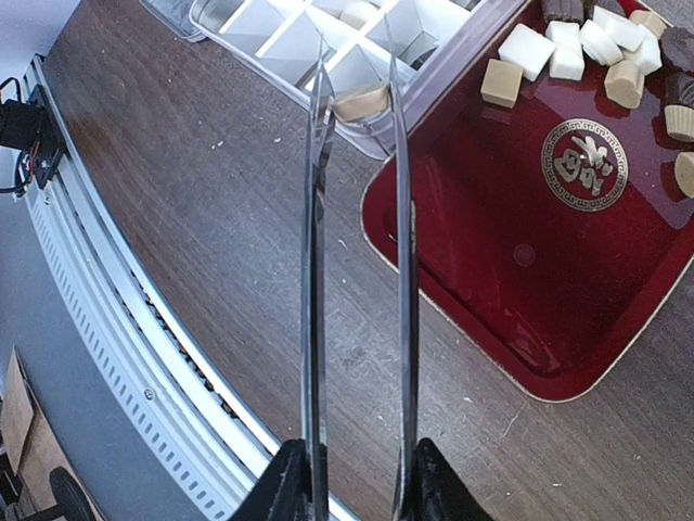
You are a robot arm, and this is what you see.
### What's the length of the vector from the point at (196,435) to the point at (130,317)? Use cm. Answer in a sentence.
Between the point at (196,435) and the point at (130,317), the distance is 12.3 cm.

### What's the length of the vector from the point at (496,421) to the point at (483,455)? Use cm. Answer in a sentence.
Between the point at (496,421) and the point at (483,455), the distance is 2.4 cm.

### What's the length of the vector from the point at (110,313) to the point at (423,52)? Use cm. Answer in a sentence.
Between the point at (110,313) and the point at (423,52), the distance is 33.7 cm.

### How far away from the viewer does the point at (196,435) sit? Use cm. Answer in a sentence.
The z-distance from the camera to the point at (196,435) is 25.9 cm.

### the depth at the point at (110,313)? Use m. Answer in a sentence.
The point at (110,313) lies at roughly 0.290 m from the camera.

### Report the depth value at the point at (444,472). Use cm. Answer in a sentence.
The camera sees the point at (444,472) at a depth of 7.0 cm.

